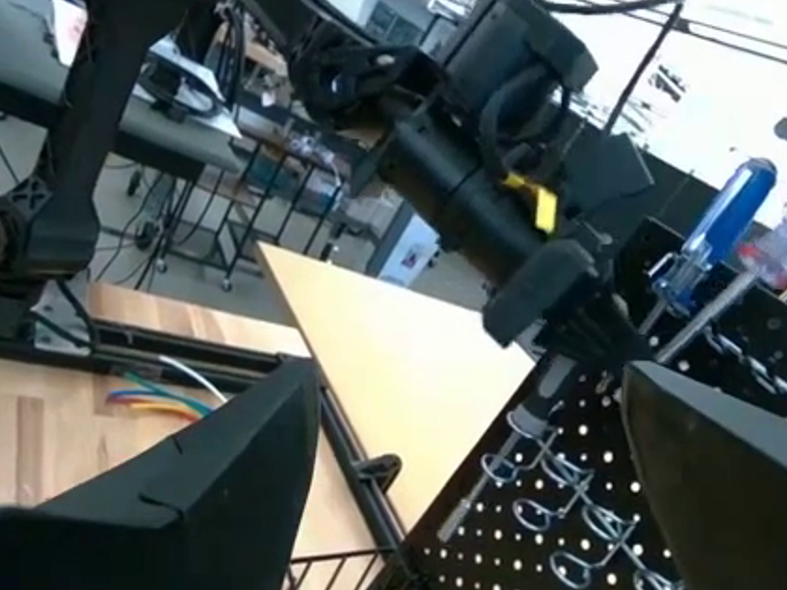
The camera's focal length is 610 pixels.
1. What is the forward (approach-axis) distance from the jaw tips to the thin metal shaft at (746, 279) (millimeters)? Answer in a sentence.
Only counting the approach direction, the thin metal shaft at (746, 279) is forward of the fingertip plane by 217 millimeters.
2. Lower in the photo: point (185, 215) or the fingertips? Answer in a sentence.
In the photo, the fingertips appear lower than point (185, 215).
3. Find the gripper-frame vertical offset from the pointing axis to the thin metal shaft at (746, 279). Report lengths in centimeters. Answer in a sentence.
The TCP, moving up or down in the gripper's frame to center on the thin metal shaft at (746, 279), needs to go 5.8 centimeters down.
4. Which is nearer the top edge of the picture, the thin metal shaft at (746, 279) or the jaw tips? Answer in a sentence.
The thin metal shaft at (746, 279) is closer to the top edge than the jaw tips.
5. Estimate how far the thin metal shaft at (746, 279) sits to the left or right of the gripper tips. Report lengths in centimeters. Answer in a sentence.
The off-center distance of the thin metal shaft at (746, 279) from the gripper centerline is 16.8 centimeters right.
